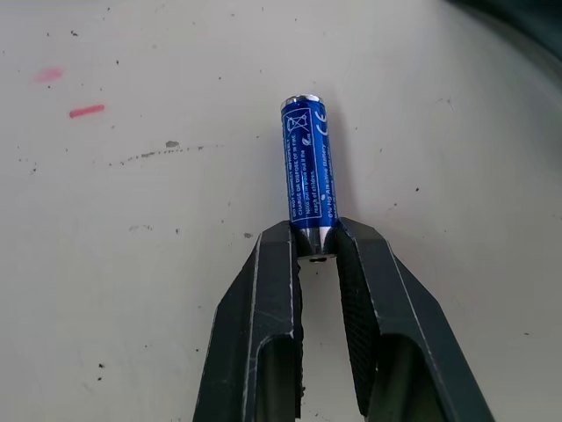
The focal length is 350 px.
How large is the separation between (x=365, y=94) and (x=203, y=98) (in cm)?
5.7

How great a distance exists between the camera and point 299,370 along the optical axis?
0.06 meters

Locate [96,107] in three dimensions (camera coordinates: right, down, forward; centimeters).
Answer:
(-6.4, -3.6, 11.9)

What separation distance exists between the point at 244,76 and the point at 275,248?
70mm

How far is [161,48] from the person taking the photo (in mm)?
124

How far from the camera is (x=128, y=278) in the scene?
10.4 cm

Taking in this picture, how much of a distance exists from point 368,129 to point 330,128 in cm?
1.3

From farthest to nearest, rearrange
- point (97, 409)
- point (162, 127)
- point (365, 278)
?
point (162, 127), point (97, 409), point (365, 278)

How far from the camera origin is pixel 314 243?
0.308 ft

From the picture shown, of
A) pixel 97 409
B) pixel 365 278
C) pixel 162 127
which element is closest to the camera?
pixel 365 278

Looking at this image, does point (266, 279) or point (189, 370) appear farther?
point (189, 370)

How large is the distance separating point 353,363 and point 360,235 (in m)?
0.03

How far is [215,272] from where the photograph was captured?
0.341 ft

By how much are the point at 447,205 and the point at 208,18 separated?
10.9 cm

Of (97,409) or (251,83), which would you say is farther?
(251,83)

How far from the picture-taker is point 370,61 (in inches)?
4.77

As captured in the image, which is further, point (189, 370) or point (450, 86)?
point (450, 86)

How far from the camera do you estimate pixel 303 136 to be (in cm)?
10.1

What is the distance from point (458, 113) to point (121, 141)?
117 mm

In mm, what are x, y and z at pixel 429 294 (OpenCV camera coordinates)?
(30, 17, 66)

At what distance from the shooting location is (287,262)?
0.07 m

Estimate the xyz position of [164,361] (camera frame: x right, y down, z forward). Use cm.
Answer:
(-3.3, 4.4, 9.8)

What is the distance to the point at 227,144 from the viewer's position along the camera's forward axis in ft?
0.37
